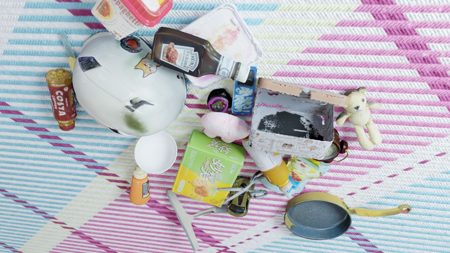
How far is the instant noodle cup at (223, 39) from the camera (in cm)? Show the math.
Edges: (187, 77), (254, 36)
Physical size ~ 16.4 cm
Size in the image = sqrt((254 - 187)**2 + (77 - 36)**2) = 79 px
Focal length ~ 320 px
Depth = focal length * physical size / size in the image = 320 * 16.4 / 79 = 66.4 cm
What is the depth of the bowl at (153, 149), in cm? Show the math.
Edges: (159, 131), (159, 173)
Physical size ~ 11.6 cm
Size in the image = 173 - 131 = 42 px
Depth = focal length * physical size / size in the image = 320 * 11.6 / 42 = 88.4 cm
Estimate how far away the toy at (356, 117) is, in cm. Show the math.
Edges: (363, 86), (363, 148)
Physical size ~ 14.0 cm
Size in the image = 148 - 86 = 62 px
Depth = focal length * physical size / size in the image = 320 * 14.0 / 62 = 72.3 cm
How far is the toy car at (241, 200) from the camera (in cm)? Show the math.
Edges: (244, 176), (235, 216)
Physical size ~ 12.5 cm
Size in the image = sqrt((244 - 235)**2 + (216 - 176)**2) = 41 px
Depth = focal length * physical size / size in the image = 320 * 12.5 / 41 = 97.6 cm
